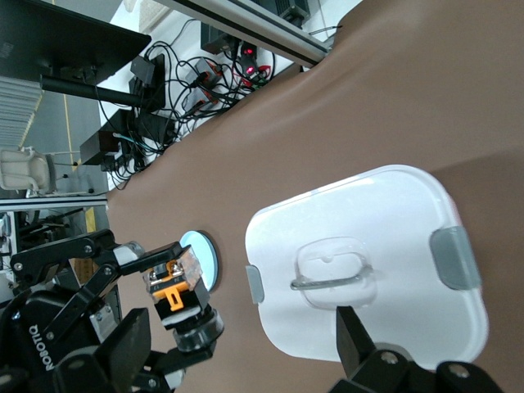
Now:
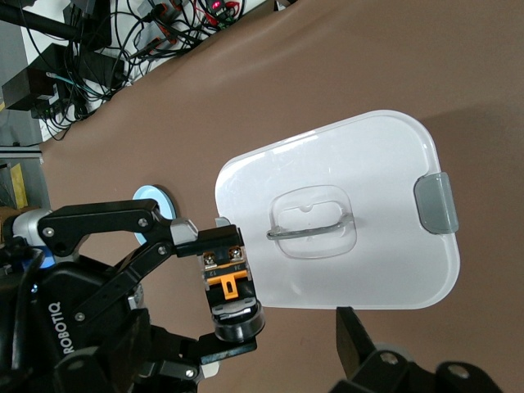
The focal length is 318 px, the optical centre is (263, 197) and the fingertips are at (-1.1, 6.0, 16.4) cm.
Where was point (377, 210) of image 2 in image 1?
[395, 263]
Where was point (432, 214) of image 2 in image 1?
[450, 268]
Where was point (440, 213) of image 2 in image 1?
[457, 268]
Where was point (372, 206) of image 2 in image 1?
[391, 259]
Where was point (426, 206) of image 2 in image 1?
[443, 261]
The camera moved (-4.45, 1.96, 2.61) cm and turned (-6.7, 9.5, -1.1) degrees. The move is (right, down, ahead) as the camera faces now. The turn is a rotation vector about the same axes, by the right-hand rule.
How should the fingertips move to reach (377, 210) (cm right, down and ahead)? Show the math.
Same point in image 1: (395, 263)
Lens distortion: small
Corrected for the turn = (395, 263) rotated by (6.7, -9.5, 1.1) degrees = (334, 224)
Parallax in x = 334 - 377 = -43 px
Pixels from centre = 334 - 263 = 71 px
Depth = (focal length * move right - pixels from centre * move ahead) / parallax = (318 * (-4.45) - 71 * 2.61) / (-43) = (-1415.1 - 185.31) / (-43) = -1600.41 / (-43) = 37.2 cm
Right of the camera = (x - centre x) * depth / focal length = (377 - 263) * 37.2 / 318 = 13.3 cm
Down from the camera = (y - centre y) * depth / focal length = (210 - 197) * 37.2 / 318 = 1.5 cm
From the fingertips = (right, down, depth) - fingertips = (13.3, 1.5, 37.2) - (-1.1, 6.0, 16.4) = (14.4, -4.5, 20.8) cm
Between the fingers? no
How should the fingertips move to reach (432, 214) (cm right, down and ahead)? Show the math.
Same point in image 1: (450, 268)
Lens distortion: small
Corrected for the turn = (450, 268) rotated by (6.7, -9.5, 1.1) degrees = (381, 229)
Parallax in x = 381 - 432 = -51 px
Pixels from centre = 381 - 263 = 118 px
Depth = (focal length * move right - pixels from centre * move ahead) / parallax = (318 * (-4.45) - 118 * 2.61) / (-51) = (-1415.1 - 307.98) / (-51) = -1723.08 / (-51) = 33.8 cm
Right of the camera ≈ 18.1 cm
Down from the camera ≈ 1.7 cm
From the fingertips = (right, down, depth) - fingertips = (18.1, 1.7, 33.8) - (-1.1, 6.0, 16.4) = (19.2, -4.3, 17.4) cm
Between the fingers? no
